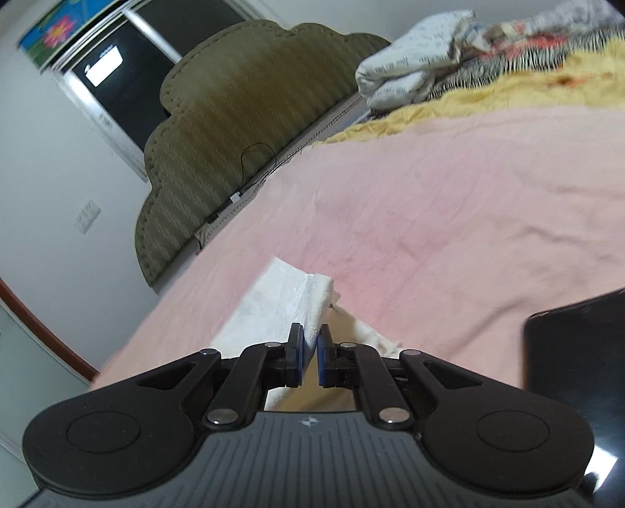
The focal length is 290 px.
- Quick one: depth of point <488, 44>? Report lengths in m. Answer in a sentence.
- The estimated depth of point <488, 44> from the camera is 0.492 m.
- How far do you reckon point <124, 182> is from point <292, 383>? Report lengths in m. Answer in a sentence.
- distance from point <124, 182> to point <292, 383> is roughly 1.597 m
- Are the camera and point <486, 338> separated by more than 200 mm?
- no
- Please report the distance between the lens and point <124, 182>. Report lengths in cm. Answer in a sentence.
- From the lens, point <124, 182> is about 126.1 cm away.
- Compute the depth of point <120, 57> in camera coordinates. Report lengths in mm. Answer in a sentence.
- Point <120, 57> appears at a camera distance of 1095 mm.
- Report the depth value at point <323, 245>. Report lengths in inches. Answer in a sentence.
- Looking through the camera, point <323, 245> is about 12.5 in away.
